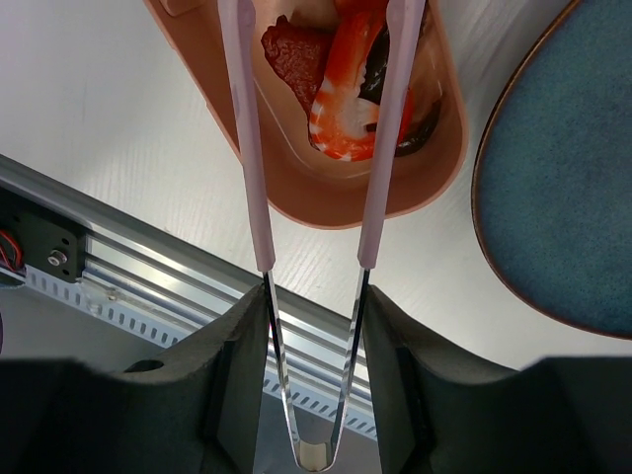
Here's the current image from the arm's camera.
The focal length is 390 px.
- the surface at (342, 124) distance to camera: 18.0 cm.
- depth to the surface at (338, 83): 17.0 cm.
- distant one of the surface at (406, 389), the surface at (598, 118): The surface at (598, 118).
- distance from the surface at (63, 237) to the surface at (406, 389): 31.6 cm.
- range offset the surface at (53, 344) behind the surface at (63, 237): 13.0 cm.
